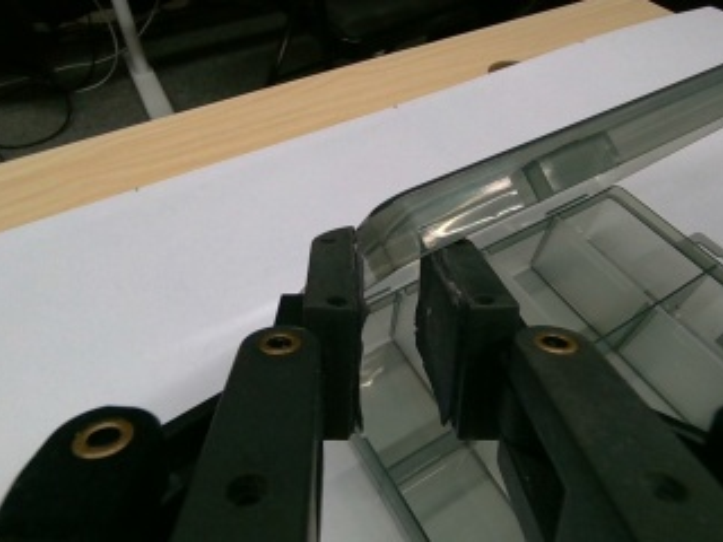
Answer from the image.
Point [421, 452] and point [281, 105]: how much farther off is the second one? [inches] Answer: 7.7
Point [392, 265] and point [330, 93]: how much farther off is the second one? [inches] Answer: 12.7
Point [593, 204] and point [701, 208]: how much farther off is the second one? [inches] Answer: 2.1
